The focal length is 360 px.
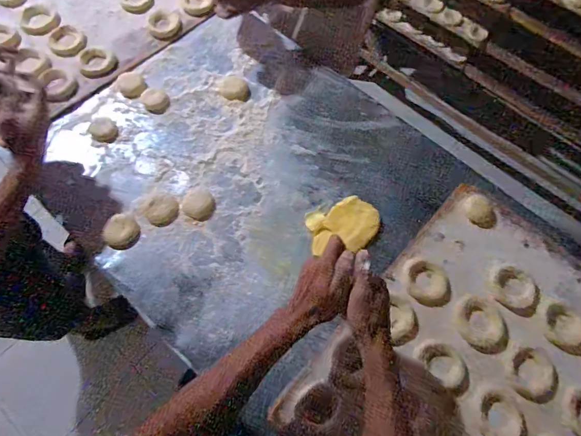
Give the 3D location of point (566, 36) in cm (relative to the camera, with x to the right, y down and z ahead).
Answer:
(90.6, -60.2, 122.2)

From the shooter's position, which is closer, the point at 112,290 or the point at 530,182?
the point at 112,290

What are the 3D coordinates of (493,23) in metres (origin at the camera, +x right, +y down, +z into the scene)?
(0.750, -0.726, 1.359)

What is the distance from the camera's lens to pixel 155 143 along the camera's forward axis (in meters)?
0.71

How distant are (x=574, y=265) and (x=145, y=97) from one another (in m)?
0.88

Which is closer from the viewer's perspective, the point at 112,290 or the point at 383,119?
the point at 112,290

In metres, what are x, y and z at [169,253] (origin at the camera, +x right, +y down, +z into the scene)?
(-0.214, 0.060, 0.629)

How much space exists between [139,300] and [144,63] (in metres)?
0.52

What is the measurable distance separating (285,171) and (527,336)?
49.5cm

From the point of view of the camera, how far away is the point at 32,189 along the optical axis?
0.59m

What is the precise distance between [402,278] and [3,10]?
1078 millimetres

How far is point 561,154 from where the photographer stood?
1.49m

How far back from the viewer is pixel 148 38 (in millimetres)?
801

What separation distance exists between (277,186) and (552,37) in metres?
1.20

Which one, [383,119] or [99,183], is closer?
[99,183]

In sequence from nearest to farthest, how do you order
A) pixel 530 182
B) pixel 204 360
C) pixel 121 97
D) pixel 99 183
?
pixel 204 360, pixel 99 183, pixel 121 97, pixel 530 182

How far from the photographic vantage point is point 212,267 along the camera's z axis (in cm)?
63.2

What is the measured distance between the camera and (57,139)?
2.245 feet

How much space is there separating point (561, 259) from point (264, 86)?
0.66 meters

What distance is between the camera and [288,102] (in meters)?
0.77

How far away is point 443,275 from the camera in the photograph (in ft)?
2.15

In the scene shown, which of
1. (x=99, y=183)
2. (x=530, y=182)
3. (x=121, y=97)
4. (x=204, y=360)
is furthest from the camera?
(x=530, y=182)

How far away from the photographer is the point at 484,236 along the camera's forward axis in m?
0.70
